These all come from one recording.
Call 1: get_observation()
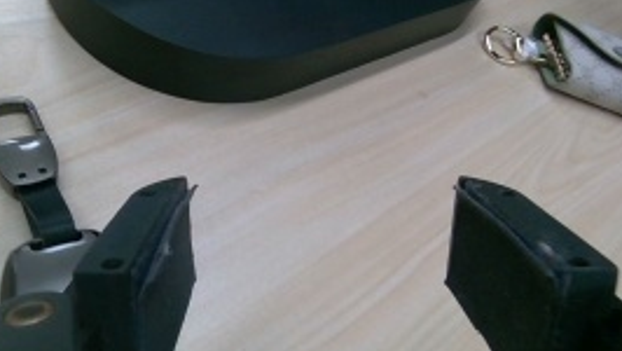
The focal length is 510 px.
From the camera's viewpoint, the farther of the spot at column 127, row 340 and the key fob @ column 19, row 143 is the key fob @ column 19, row 143.
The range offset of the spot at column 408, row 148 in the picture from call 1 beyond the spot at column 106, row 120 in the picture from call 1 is 60 mm.
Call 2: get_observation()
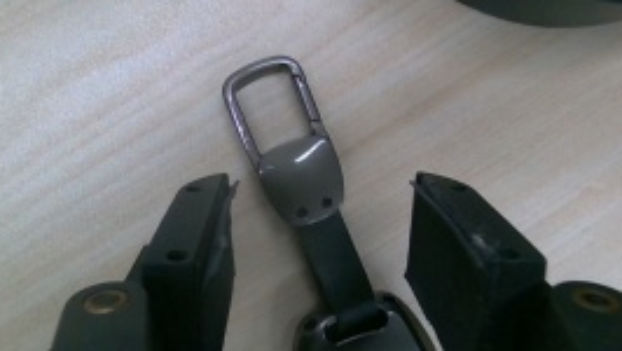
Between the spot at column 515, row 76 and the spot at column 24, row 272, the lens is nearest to the spot at column 24, row 272.
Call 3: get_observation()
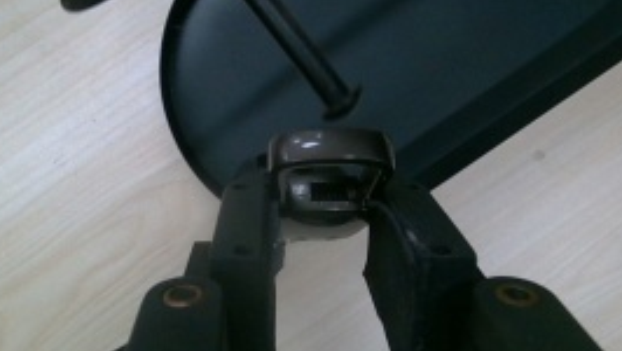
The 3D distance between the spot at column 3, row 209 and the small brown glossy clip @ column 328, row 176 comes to 218 mm.
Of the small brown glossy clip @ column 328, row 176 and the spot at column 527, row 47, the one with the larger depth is the spot at column 527, row 47.
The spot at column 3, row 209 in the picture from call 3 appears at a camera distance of 252 mm.
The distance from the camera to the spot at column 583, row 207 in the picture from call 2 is 153 mm.
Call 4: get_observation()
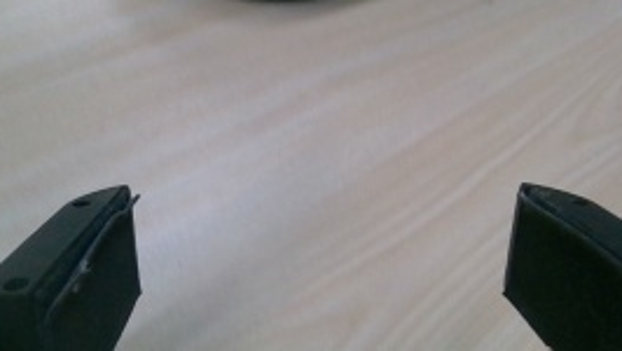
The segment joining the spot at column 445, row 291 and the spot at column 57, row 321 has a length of 139 mm.
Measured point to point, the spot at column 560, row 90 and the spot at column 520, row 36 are 33 mm apart.
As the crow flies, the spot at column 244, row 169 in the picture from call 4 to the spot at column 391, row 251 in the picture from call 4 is 58 mm.
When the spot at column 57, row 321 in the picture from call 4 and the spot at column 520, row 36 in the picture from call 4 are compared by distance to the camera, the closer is the spot at column 57, row 321 in the picture from call 4.
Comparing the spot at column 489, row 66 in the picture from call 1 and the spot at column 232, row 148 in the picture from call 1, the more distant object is the spot at column 489, row 66 in the picture from call 1.
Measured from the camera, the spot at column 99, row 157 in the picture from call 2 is 125 mm away.
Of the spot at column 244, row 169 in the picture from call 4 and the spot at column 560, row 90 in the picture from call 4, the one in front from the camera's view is the spot at column 244, row 169 in the picture from call 4.
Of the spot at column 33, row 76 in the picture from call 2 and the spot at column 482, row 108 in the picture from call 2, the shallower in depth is the spot at column 33, row 76 in the picture from call 2.
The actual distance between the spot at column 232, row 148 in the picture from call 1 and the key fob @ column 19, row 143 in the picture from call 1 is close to 83 mm.
